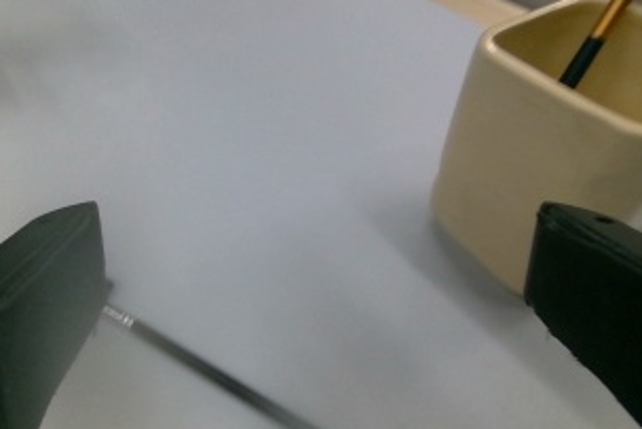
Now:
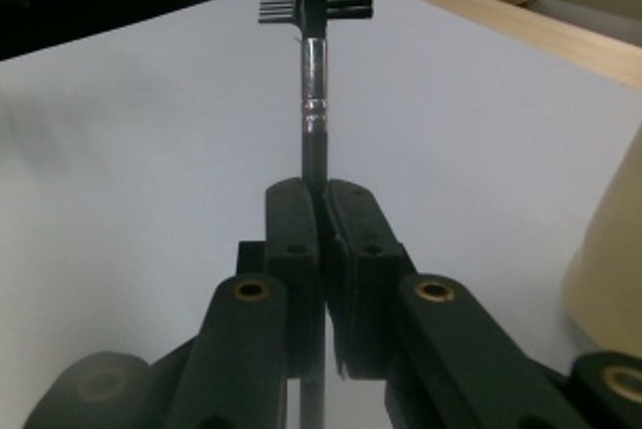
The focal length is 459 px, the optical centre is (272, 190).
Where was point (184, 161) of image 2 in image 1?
[131, 100]
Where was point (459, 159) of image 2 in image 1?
[370, 102]
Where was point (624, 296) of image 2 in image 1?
[463, 194]
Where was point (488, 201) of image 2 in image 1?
[389, 136]
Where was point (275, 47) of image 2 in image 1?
[219, 0]
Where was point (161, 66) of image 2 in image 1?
[110, 13]
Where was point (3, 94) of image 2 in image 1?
out of view
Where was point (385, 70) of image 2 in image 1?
[317, 25]
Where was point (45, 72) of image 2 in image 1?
out of view
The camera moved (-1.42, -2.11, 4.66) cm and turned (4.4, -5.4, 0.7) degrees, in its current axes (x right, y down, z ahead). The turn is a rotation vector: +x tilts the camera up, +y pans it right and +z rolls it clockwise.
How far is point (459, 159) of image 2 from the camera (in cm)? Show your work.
In image 1: (370, 102)
Lens distortion: small
Without the rotation = (370, 102) rotated by (-4.4, 5.4, -0.7) degrees = (414, 135)
Shift in x = 414 − 459 = -45 px
Pixels from centre = 414 − 272 = 142 px
Depth = (focal length × move right − pixels from centre × move ahead) ÷ shift = (459 × (-1.42) − 142 × 4.66) ÷ (-45) = (-651.78 − 661.72) ÷ (-45) = -1313.5 ÷ (-45) = 29.2 cm
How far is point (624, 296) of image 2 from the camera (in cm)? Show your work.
In image 1: (463, 194)
Lens distortion: small
Without the rotation = (463, 194) rotated by (-4.4, 5.4, -0.7) degrees = (517, 228)
Shift in x = 517 − 624 = -107 px
Pixels from centre = 517 − 272 = 245 px
Depth = (focal length × move right − pixels from centre × move ahead) ÷ shift = (459 × (-1.42) − 245 × 4.66) ÷ (-107) = (-651.78 − 1141.7) ÷ (-107) = -1793.48 ÷ (-107) = 16.8 cm
